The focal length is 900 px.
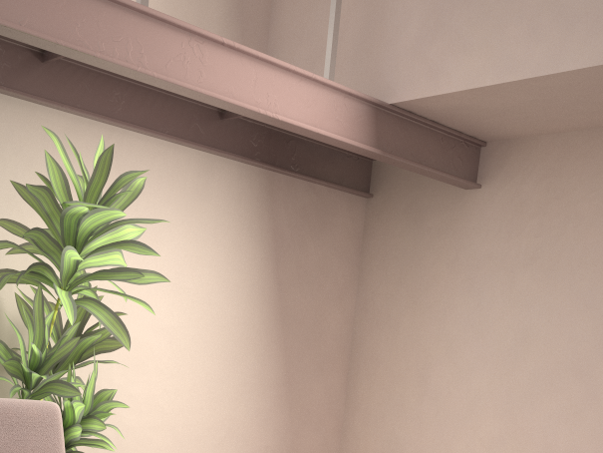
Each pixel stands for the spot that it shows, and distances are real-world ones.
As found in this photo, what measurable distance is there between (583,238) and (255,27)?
72.0 inches

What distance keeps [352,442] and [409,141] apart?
160 cm

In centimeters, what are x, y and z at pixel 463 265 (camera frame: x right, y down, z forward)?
(78, 19, 449)

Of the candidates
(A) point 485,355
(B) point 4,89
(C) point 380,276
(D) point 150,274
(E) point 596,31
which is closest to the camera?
(D) point 150,274

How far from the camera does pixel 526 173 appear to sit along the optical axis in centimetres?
434

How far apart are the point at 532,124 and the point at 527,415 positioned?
1.24 m

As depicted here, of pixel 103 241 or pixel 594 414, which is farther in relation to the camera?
pixel 594 414

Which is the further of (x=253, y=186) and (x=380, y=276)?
(x=380, y=276)

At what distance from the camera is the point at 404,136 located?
419 centimetres

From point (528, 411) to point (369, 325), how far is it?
110 centimetres

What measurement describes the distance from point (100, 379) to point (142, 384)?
214mm

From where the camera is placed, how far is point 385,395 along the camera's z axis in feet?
15.4

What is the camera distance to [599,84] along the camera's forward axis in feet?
11.8

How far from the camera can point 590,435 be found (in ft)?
12.5

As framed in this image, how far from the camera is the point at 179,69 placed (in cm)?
340

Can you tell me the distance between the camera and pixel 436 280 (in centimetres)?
460

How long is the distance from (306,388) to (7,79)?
202cm

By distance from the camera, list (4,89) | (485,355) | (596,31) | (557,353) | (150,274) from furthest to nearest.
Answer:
1. (485,355)
2. (557,353)
3. (4,89)
4. (596,31)
5. (150,274)

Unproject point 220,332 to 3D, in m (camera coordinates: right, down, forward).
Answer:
(-0.38, 0.49, 4.35)

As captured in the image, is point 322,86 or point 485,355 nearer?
point 322,86

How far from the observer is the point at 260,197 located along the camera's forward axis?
455 cm

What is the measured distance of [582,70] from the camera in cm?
346

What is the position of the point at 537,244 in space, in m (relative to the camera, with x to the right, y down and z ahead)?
(1.06, 0.09, 4.22)
